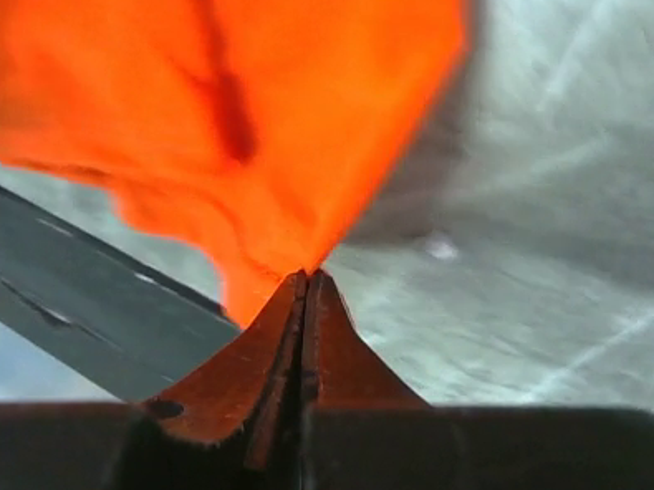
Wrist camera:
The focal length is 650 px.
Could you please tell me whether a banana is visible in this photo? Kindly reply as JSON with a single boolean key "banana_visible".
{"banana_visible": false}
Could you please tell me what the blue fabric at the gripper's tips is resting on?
The fabric is orange, on a grey surface.
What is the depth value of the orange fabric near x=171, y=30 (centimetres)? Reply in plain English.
Roughly 15.9cm from the viewpoint.
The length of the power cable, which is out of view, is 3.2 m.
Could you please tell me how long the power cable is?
3.2 m
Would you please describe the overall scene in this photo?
A gripper with two pointed, reddish-brown fingers reaches in from the bottom, its tips meeting at the edge of a bright orange piece of fabric. The fabric lies across a scuffed grey surface, with a dark strip running diagonally at the lower left. The image is somewhat blurry.
